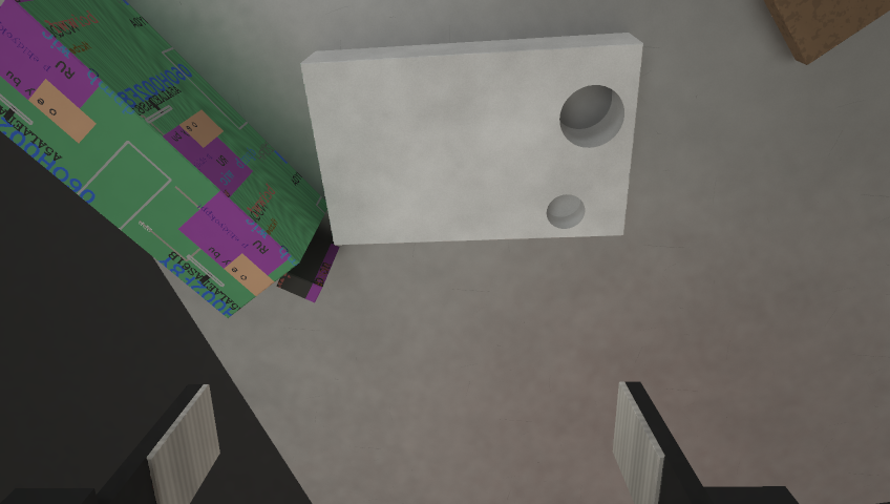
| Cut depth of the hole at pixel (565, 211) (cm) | 1.8 centimeters |
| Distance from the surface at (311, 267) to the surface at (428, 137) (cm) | 13.2 centimeters |
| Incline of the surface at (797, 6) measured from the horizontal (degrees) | 0° |
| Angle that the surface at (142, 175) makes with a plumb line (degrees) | 90° |
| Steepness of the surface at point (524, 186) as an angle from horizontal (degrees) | 0° |
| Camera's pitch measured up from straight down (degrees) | 30° |
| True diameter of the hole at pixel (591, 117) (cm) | 4.0 centimeters |
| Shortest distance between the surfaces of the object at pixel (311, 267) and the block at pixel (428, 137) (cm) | 2.3 centimeters |
